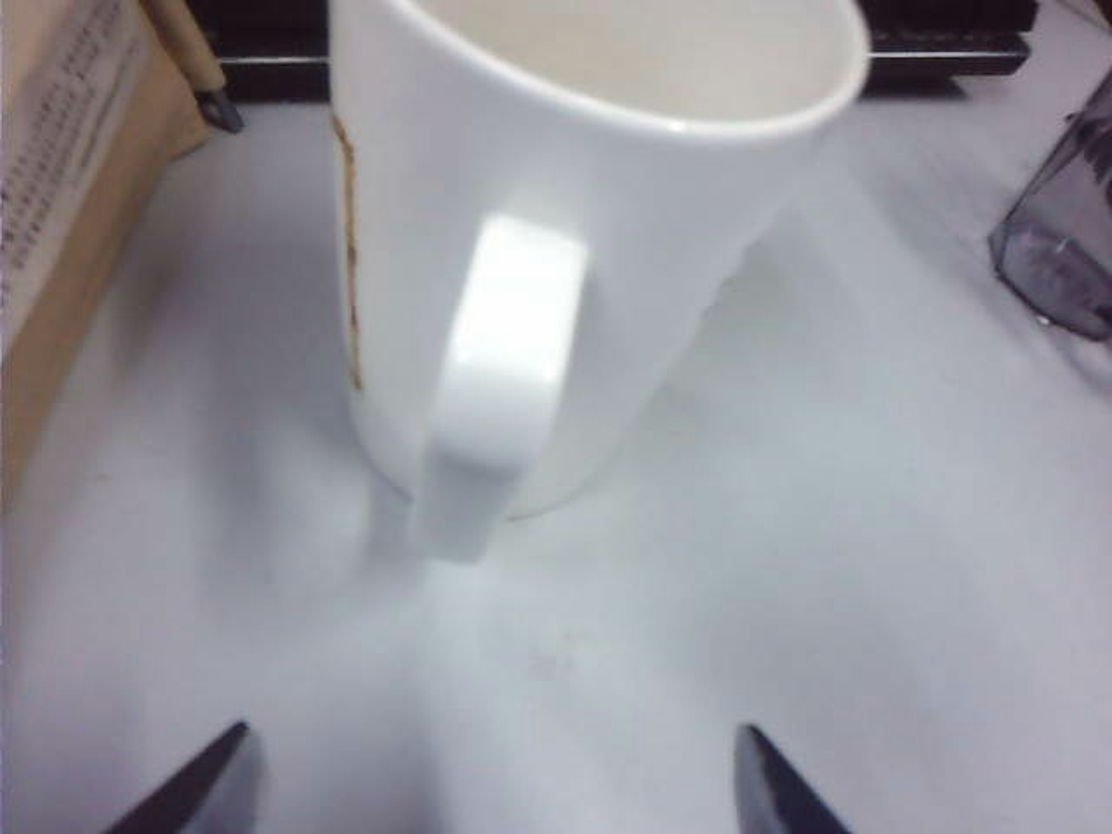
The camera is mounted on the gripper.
Input: How wide is the handle located at <504, 369> where the fingers would close on it?
Output: 1.5 cm
Input: Range to the handle located at <504, 369>?
(A) 9.7 cm (B) 17.4 cm (C) 31.3 cm
Output: (A)
Input: Distance of the white ceramic cup from the lens?
(A) 10.1 cm (B) 6.8 cm (C) 22.4 cm (D) 15.1 cm
Output: (A)
Input: how far apart the white ceramic cup located at <562, 169> and the handle located at <504, 369>
(A) 2.7 cm (B) 5.2 cm (C) 1.4 cm (D) 0.7 cm
Output: (A)
